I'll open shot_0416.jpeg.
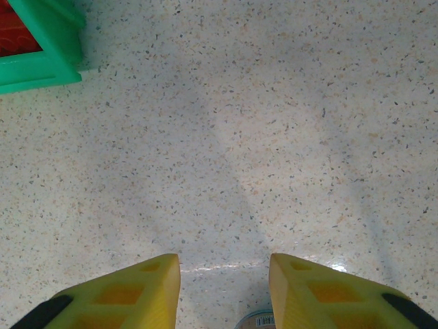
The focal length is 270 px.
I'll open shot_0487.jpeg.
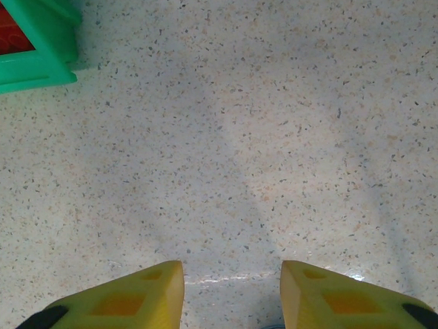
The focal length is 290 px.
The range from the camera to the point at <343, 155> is 9.0 in.
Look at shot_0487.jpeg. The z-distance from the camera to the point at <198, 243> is 9.8 in.
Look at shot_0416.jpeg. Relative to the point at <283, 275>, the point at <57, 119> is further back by 7.0 in.
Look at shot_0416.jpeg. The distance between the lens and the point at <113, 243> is 10.1 in.
